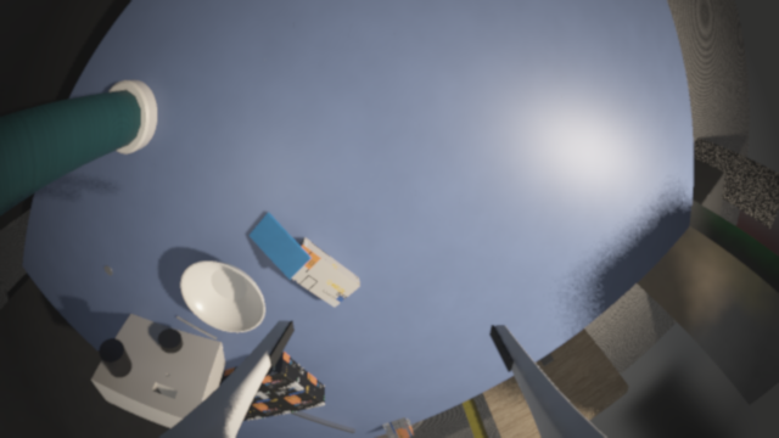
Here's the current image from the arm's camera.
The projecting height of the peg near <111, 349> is 4 cm.
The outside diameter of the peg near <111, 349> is 5 cm.
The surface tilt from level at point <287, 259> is 19°.
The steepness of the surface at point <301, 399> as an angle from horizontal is 0°.
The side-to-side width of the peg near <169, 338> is 4 cm.
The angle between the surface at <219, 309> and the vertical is 49°.
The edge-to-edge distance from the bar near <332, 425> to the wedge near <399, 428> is 7 cm.
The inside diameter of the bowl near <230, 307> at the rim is 12 cm.
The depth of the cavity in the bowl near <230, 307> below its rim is 3 cm.
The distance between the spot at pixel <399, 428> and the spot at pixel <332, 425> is 16 cm.
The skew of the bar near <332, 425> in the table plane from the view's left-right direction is 46°.
